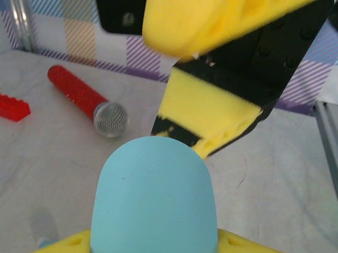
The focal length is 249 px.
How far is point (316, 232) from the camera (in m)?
0.267
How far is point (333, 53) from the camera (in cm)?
46.6
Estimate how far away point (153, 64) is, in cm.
60.5
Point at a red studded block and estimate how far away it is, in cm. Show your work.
Position in the image: (7, 106)
Opposite edges: (3, 117), (10, 97)
Apparent span = √((10 − 3)² + (117 − 97)²) = 21 px
Physical span ≈ 3.5 cm
Distance = focal length × physical span ÷ apparent span = 249 × 3.5 ÷ 21 = 41.5 cm
